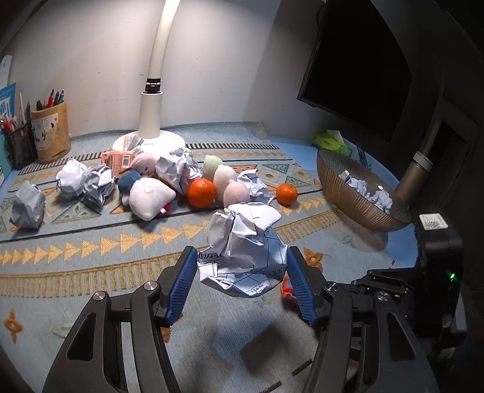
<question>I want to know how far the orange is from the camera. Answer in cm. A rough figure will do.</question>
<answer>Approximately 24 centimetres.</answer>
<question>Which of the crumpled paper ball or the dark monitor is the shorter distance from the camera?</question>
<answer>The crumpled paper ball.</answer>
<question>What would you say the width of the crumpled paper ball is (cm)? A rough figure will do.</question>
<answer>Approximately 5 centimetres.</answer>
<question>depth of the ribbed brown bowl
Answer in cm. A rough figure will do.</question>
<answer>Approximately 28 centimetres.</answer>
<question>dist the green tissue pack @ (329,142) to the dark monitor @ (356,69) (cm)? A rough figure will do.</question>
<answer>Approximately 31 centimetres.</answer>
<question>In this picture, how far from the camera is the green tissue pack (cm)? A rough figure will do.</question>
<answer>Approximately 62 centimetres.</answer>
